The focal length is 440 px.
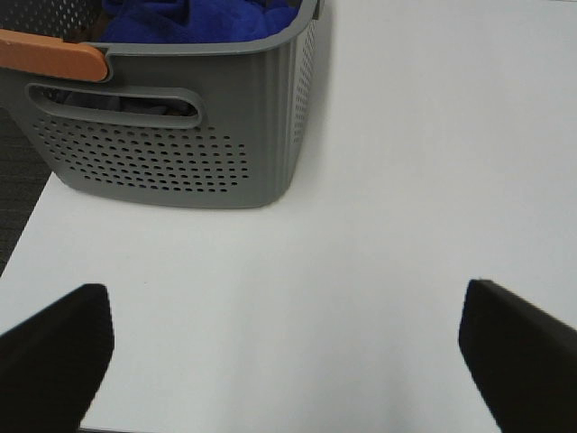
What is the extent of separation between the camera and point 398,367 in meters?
0.34

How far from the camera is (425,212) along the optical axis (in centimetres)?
42.5

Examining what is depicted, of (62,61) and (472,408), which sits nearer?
(62,61)

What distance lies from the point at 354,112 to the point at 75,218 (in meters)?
0.31

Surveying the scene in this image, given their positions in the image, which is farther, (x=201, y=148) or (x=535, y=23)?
(x=535, y=23)

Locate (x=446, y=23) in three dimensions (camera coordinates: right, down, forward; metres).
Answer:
(0.212, -0.230, 0.596)

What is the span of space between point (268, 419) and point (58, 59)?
0.28 metres

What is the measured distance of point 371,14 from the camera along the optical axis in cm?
60.8

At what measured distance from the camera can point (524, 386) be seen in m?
0.10

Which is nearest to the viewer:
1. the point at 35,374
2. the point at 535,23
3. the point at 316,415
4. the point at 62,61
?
the point at 35,374

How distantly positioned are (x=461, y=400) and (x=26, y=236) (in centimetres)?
39.1

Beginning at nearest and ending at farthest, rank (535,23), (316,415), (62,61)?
(62,61), (316,415), (535,23)

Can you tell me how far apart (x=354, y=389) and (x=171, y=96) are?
0.25 metres

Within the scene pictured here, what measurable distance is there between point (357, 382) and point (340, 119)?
275 millimetres

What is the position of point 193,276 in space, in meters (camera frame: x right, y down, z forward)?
(-0.081, 0.069, 0.387)

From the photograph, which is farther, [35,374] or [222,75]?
[222,75]

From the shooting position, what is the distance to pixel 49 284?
0.38 metres

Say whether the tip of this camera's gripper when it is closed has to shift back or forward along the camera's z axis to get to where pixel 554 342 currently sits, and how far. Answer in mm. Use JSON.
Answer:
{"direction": "back", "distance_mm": 34}

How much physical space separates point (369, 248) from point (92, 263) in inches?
9.70

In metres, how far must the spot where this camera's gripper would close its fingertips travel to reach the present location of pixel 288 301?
0.26

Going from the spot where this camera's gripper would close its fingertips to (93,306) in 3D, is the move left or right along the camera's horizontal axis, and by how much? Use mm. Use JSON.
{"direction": "left", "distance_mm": 47}

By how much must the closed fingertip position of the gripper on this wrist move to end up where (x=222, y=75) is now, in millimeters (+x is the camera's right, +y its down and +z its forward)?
(-40, -107, 156)

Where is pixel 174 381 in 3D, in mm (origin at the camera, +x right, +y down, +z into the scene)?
(-85, 139, 338)

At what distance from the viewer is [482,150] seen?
1.544 ft

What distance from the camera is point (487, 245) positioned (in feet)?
1.33

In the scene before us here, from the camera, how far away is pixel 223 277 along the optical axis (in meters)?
0.39

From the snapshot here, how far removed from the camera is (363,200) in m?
0.43
